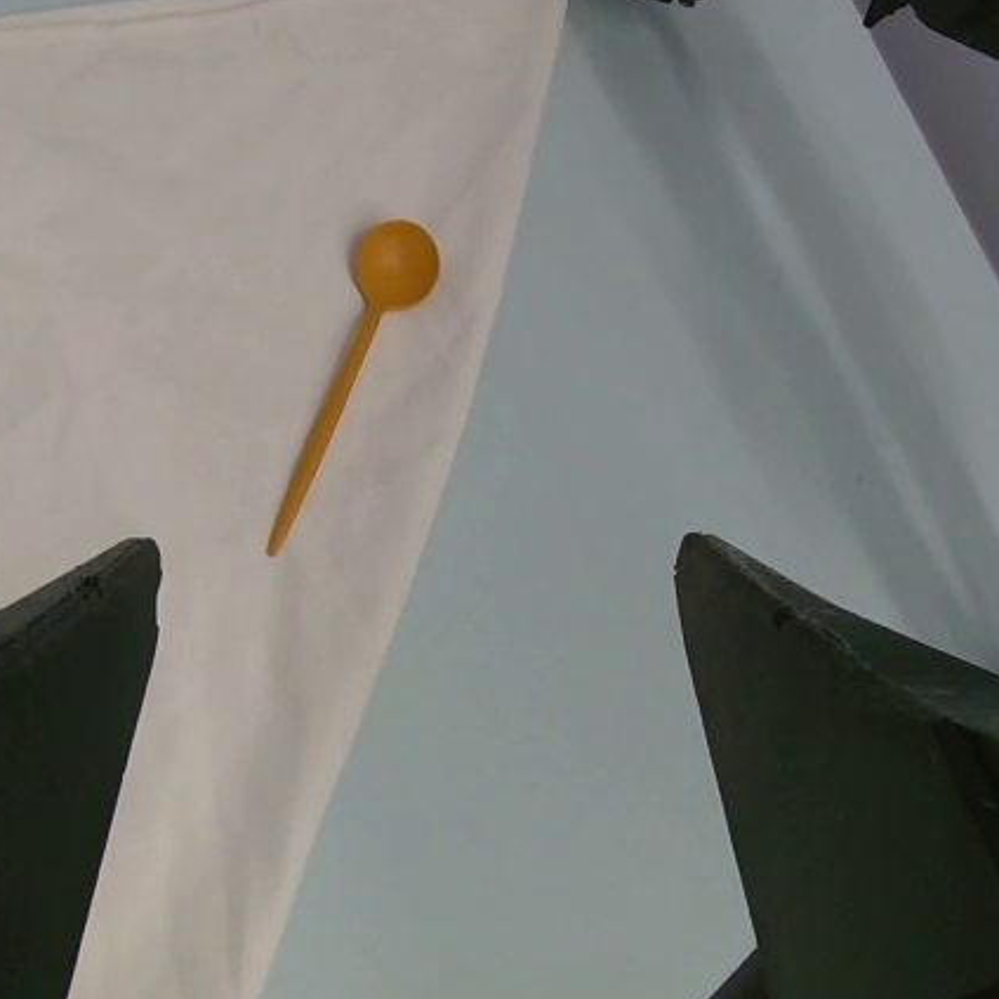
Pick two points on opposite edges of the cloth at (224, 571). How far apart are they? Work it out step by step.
Actual span ≈ 42.5 cm
Endpoints: (152, 3), (273, 957)
Span in the image = √((273 - 152)² + (957 - 3)²) = 962 px
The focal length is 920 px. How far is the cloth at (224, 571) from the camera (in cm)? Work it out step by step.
Depth = focal length × actual span / span in the image = 920 × 42.5 / 962 = 40.6 cm
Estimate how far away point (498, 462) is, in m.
0.46
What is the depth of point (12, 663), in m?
0.10
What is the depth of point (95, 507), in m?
0.37
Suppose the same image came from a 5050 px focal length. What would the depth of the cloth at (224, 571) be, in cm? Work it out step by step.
Depth = focal length × actual span / span in the image = 5050 × 42.5 / 962 = 223.1 cm
